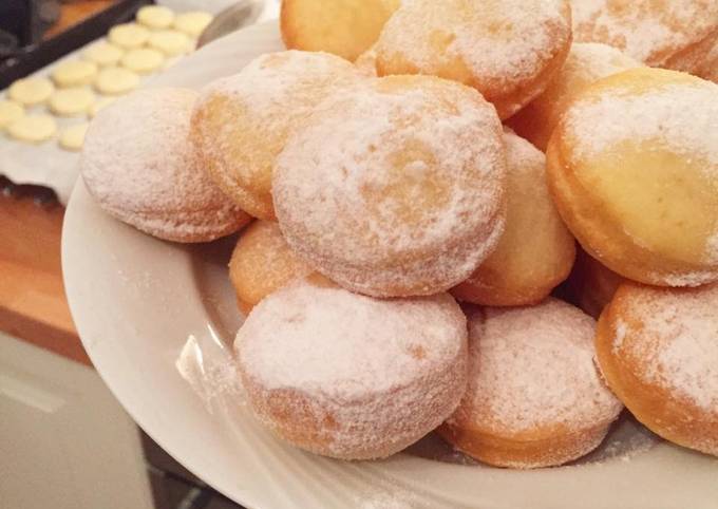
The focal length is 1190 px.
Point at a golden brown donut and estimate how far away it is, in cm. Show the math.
Location: (395, 186)
Edges: (285, 237), (501, 137)
Size in pixels = sqrt((501 - 285)^2 + (237 - 137)^2) = 238 px
Physical size: about 6.9 cm
Depth = focal length * physical size / size in pixels = 1190 * 6.9 / 238 = 34.5 cm
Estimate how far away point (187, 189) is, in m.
0.413
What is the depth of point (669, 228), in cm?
34.9
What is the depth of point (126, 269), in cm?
40.9
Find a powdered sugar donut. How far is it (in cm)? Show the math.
Location: (353, 368)
Edges: (239, 363), (465, 372)
Size in pixels = sqrt((465 - 239)^2 + (372 - 363)^2) = 226 px
Physical size: about 6.6 cm
Depth = focal length * physical size / size in pixels = 1190 * 6.6 / 226 = 34.8 cm
